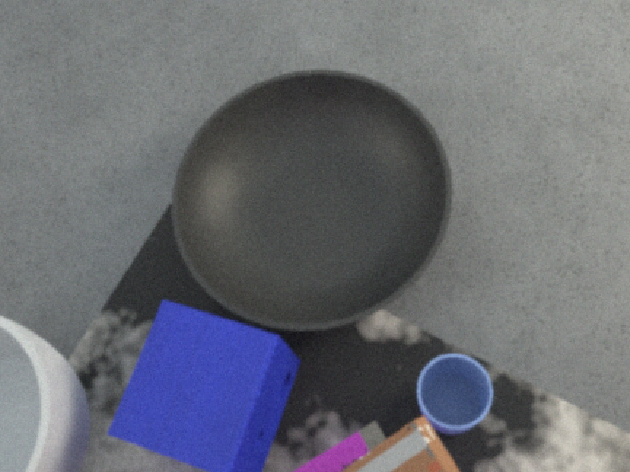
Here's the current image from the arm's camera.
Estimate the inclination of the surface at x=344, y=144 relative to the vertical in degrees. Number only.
61
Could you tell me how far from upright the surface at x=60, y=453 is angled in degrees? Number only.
2
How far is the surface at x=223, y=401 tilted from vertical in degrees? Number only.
90
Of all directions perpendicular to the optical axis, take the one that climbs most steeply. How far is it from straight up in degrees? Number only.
68
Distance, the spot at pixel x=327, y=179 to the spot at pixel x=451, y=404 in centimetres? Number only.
14.4
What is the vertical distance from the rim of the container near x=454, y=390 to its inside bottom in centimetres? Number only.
4.0
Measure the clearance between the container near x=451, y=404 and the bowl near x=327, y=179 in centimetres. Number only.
3.5
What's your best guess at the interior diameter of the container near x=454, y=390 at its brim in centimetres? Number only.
3.1
